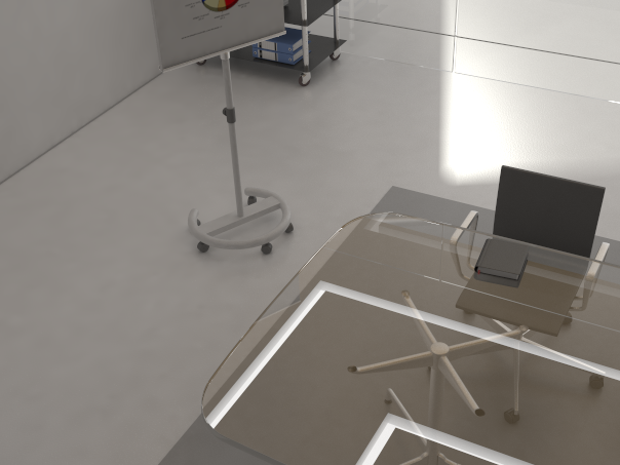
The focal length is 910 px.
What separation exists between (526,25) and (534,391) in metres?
3.64

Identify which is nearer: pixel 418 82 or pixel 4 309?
pixel 4 309

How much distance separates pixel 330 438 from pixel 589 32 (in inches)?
155

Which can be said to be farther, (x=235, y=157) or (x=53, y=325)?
(x=235, y=157)

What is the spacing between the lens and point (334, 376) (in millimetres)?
2904

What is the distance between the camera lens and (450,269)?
334 cm

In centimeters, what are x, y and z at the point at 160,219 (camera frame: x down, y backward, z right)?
(-7, -498, -82)

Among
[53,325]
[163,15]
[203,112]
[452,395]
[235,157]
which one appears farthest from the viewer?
[203,112]

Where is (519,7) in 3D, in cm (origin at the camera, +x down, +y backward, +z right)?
(-143, -585, 134)

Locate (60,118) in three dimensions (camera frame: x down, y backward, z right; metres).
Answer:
(-0.71, -5.67, -1.56)

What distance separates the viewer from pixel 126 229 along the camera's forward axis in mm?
4909

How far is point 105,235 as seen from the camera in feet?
16.0

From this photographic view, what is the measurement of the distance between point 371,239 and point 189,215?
157 centimetres

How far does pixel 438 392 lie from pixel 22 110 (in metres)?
3.51

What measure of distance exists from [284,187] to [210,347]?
137cm

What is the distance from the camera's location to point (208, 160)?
5.47 meters

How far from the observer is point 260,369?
2942 mm

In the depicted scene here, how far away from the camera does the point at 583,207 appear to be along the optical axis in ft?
12.0

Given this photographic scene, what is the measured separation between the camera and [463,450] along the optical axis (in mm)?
2635

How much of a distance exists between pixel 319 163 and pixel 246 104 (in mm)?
928

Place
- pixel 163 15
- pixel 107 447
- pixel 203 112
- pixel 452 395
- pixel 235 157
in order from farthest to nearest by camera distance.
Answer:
pixel 203 112
pixel 235 157
pixel 163 15
pixel 107 447
pixel 452 395

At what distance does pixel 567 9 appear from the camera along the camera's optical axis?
225 inches

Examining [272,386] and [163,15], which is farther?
[163,15]
